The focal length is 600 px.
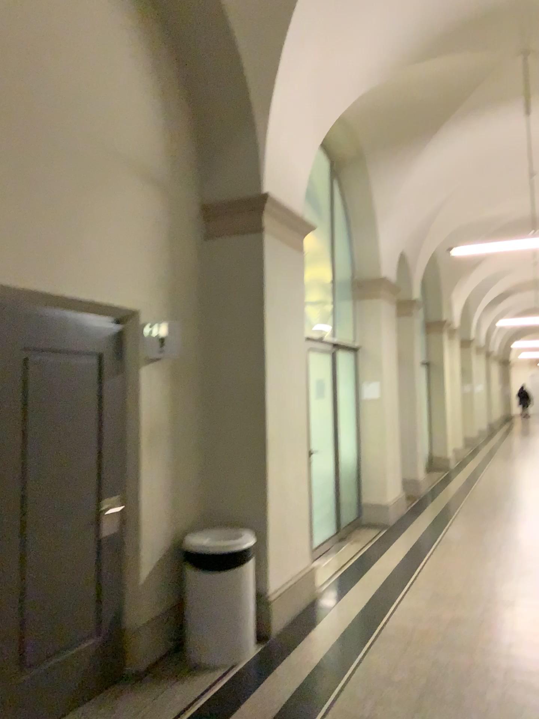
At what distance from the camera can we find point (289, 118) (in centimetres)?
457

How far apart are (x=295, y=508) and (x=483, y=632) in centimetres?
157

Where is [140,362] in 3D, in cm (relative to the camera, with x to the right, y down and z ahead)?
(-79, 7, 370)

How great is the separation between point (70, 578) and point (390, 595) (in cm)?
277

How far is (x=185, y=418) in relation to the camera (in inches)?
165

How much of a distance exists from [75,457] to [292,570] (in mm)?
2240

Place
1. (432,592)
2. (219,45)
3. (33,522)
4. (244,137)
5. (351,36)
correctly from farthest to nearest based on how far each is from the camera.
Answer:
1. (432,592)
2. (351,36)
3. (244,137)
4. (219,45)
5. (33,522)

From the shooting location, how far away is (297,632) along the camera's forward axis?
4246 millimetres

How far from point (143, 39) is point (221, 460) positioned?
283 cm

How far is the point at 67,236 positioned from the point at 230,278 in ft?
4.54

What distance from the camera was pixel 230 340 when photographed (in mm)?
4246

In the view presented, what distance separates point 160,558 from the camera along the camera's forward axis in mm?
3752

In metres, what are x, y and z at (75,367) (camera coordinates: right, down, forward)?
(-1.06, 0.09, 3.29)

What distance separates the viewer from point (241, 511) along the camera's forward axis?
4148mm

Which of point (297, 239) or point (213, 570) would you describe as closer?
point (213, 570)

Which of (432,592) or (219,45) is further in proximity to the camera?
(432,592)

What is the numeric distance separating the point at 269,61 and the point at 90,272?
197 centimetres

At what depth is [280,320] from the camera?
4508mm

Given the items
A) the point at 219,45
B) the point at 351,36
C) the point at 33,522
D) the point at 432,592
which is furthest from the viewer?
the point at 432,592

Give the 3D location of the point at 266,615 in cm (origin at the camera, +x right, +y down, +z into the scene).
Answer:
(-1, 182, 413)

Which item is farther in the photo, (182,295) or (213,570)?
(182,295)

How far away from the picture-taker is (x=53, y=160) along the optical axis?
307cm

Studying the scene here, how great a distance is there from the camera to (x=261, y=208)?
4340 mm
